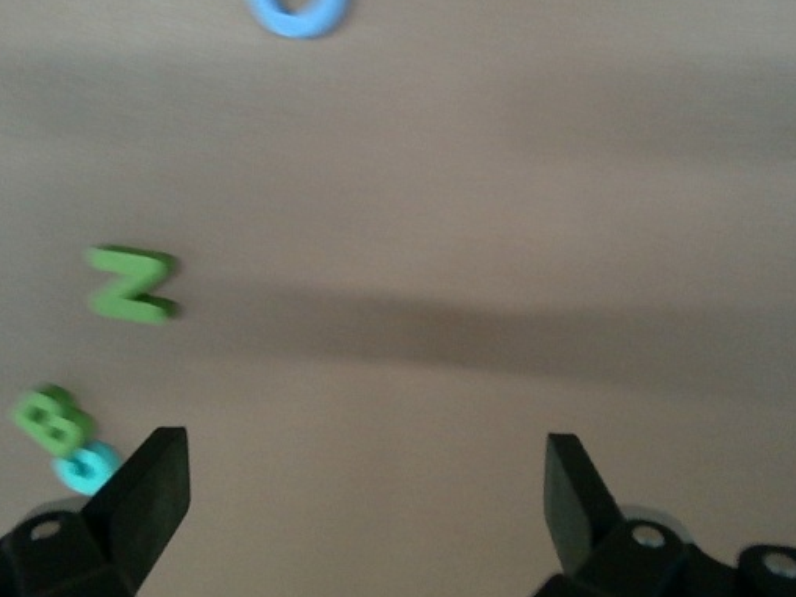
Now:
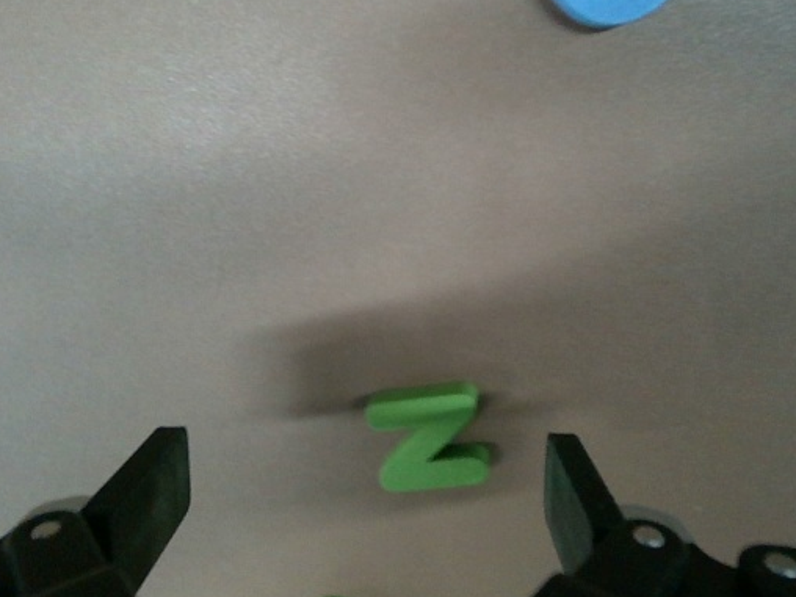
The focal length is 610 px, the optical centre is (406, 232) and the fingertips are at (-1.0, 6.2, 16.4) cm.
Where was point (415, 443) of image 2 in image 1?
[118, 284]
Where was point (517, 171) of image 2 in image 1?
[219, 115]
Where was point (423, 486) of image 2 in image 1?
[118, 316]
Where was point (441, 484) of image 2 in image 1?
[130, 318]
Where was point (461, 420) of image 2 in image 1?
[155, 279]
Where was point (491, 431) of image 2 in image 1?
[176, 292]
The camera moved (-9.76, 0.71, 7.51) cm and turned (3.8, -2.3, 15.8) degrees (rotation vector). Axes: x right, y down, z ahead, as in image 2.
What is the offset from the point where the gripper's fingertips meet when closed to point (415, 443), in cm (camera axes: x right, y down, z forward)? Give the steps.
Match in image 1: (118, 284)
Lens distortion: small
Without the rotation = (118, 284) rotated by (-3.8, 2.3, -15.8) degrees = (174, 396)
Disparity in x = 174 − 415 = -241 px
Pixels from centre = 174 − 406 = -232 px
Depth = (focal length × move right − pixels from centre × move ahead) ÷ disparity = (610 × (-9.76) − (-232) × 7.51) ÷ (-241) = (-5953.6 − (-1742.32)) ÷ (-241) = -4211.28 ÷ (-241) = 17.5 cm
Right of the camera = (x − centre x) × depth ÷ focal length = (415 − 406) × 17.5 ÷ 610 = 0.3 cm
Down from the camera = (y − centre y) × depth ÷ focal length = (443 − 232) × 17.5 ÷ 610 = 6.1 cm
Offset = (right, down, depth) − fingertips = (0.3, 6.1, 17.5) − (-1.0, 6.2, 16.4) = (1.3, -0.1, 1.1) cm
Between the fingers? maybe
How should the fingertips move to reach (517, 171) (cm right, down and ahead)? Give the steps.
Match in image 1: (219, 115)
Lens distortion: small
Without the rotation = (219, 115) rotated by (-3.8, 2.3, -15.8) degrees = (228, 208)
Disparity in x = 228 − 517 = -289 px
Pixels from centre = 228 − 406 = -178 px
Depth = (focal length × move right − pixels from centre × move ahead) ÷ disparity = (610 × (-9.76) − (-178) × 7.51) ÷ (-289) = (-5953.6 − (-1336.78)) ÷ (-289) = -4616.82 ÷ (-289) = 16.0 cm
Right of the camera = (x − centre x) × depth ÷ focal length = (517 − 406) × 16.0 ÷ 610 = 2.9 cm
Down from the camera = (y − centre y) × depth ÷ focal length = (171 − 232) × 16.0 ÷ 610 = -1.6 cm
Offset = (right, down, depth) − fingertips = (2.9, -1.6, 16.0) − (-1.0, 6.2, 16.4) = (3.9, -7.8, -0.4) cm
Between the fingers? no
